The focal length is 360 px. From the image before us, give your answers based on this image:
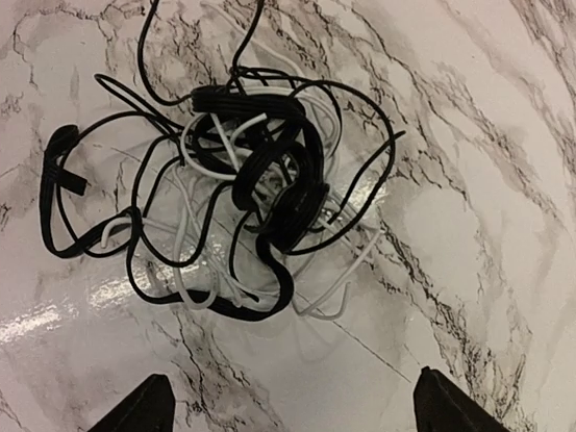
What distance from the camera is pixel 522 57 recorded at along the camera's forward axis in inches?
7.60

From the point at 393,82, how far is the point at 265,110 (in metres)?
0.10

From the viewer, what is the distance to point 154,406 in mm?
82

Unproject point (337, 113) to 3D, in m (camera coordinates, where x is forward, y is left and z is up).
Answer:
(0.170, -0.024, 0.050)

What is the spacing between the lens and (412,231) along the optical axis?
170mm

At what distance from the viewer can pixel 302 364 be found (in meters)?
0.16

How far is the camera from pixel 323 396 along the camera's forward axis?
0.16 m

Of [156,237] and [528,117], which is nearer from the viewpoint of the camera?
[156,237]

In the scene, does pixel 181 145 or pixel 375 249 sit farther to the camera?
pixel 375 249

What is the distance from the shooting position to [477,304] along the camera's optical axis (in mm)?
171

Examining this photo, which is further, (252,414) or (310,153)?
(252,414)

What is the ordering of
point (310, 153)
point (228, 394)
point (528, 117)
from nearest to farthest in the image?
point (310, 153) → point (228, 394) → point (528, 117)

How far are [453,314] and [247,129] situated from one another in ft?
0.45

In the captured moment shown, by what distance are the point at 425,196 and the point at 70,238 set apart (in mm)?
175

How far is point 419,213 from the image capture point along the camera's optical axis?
0.17 m

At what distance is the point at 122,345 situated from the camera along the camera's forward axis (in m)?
0.15

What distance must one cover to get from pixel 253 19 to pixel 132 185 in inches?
4.16

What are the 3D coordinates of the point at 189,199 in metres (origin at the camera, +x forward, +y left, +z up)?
(0.158, 0.045, 0.007)

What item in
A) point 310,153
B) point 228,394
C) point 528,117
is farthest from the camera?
point 528,117

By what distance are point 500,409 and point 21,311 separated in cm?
27.1

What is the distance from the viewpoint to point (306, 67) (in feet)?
0.56

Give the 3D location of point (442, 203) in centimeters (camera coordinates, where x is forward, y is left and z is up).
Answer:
(17.3, -7.9, 0.6)

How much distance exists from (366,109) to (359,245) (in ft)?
0.22
